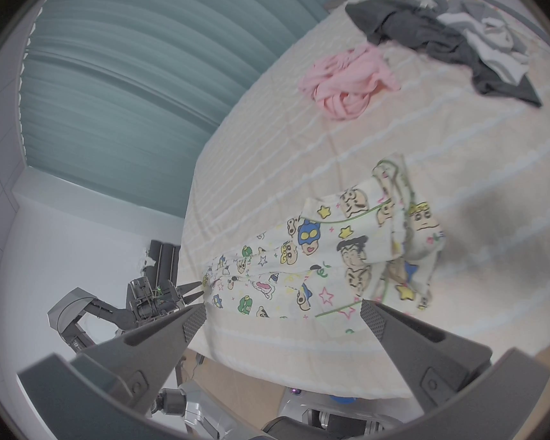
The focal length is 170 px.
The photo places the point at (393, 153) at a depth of 0.214 m.
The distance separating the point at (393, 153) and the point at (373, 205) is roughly 0.107 m.
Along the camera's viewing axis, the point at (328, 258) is 0.217 m out.
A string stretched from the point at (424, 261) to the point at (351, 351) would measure 0.155 m.
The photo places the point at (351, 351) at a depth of 0.180 m.
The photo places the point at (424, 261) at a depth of 0.144 m.
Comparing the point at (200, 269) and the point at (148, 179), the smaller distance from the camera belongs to the point at (200, 269).
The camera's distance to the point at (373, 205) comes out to 0.193 m.
